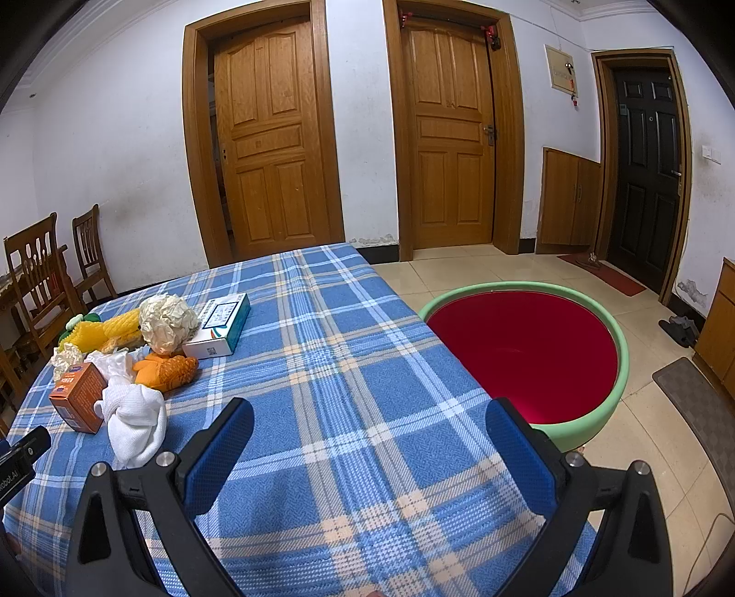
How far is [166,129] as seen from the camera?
3.841 ft

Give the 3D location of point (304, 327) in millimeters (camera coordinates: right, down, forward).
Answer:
(-58, 8, 256)

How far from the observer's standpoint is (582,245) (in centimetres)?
195.6

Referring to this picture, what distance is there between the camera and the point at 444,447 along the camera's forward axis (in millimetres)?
138

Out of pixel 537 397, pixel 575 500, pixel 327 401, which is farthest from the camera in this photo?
pixel 537 397

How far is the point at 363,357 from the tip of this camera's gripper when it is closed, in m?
0.082

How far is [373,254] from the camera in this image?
72.87 inches

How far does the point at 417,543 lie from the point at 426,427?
6.9cm

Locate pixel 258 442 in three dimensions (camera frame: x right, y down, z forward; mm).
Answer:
(-65, 74, 148)

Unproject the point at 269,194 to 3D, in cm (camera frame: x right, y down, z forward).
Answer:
(-70.9, -89.6, 179.7)

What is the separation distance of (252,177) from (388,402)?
2.070m

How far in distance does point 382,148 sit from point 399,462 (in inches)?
69.19

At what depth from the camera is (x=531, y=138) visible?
1.486 metres

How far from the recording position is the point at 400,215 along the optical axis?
1740 mm

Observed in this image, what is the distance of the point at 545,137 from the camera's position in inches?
57.98

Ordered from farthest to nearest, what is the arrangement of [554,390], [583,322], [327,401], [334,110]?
[334,110] > [554,390] > [583,322] > [327,401]

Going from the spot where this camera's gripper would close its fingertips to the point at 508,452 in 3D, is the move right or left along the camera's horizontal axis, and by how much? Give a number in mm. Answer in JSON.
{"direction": "right", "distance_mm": 49}

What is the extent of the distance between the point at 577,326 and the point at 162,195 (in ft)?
7.138

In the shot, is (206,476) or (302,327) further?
(302,327)

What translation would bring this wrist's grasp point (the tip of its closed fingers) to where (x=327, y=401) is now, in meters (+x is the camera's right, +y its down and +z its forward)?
(-0.027, 0.017, 0.047)

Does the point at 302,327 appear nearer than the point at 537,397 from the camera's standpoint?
Yes

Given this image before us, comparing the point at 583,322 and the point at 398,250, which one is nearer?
the point at 583,322

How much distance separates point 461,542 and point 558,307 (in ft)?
1.074

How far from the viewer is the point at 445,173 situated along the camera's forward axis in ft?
5.999

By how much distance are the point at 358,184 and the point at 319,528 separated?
5.768ft

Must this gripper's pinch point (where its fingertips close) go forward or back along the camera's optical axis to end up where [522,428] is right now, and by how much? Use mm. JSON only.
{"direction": "back", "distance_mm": 50}

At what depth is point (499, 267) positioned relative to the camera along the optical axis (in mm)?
1757
